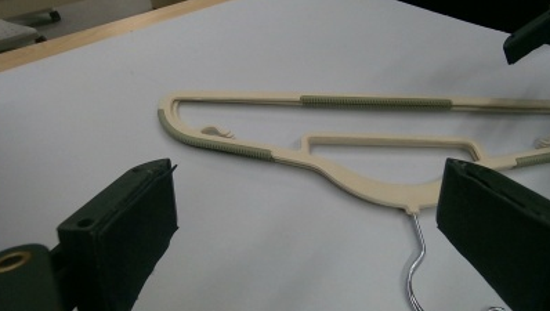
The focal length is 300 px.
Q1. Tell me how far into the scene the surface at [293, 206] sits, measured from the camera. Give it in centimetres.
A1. 21.8 centimetres.

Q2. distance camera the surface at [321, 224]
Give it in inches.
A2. 8.2 inches.

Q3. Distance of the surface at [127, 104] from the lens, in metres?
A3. 0.295 metres.

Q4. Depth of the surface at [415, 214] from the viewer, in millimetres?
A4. 213 millimetres.

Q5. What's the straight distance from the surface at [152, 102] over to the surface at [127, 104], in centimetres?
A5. 2.4 centimetres.

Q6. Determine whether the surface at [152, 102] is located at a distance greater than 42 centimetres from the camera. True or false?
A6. False.

